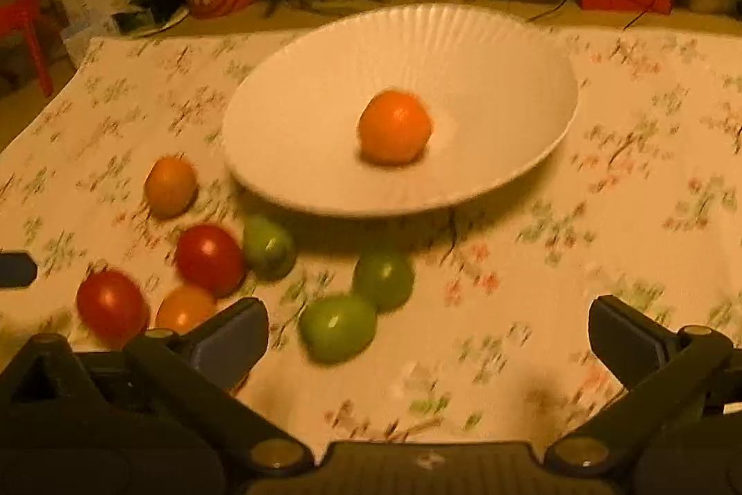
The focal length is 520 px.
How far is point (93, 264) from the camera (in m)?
0.27
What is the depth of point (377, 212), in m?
0.22
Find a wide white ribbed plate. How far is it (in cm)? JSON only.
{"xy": [495, 85], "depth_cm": 32.4}
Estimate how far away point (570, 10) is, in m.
1.16
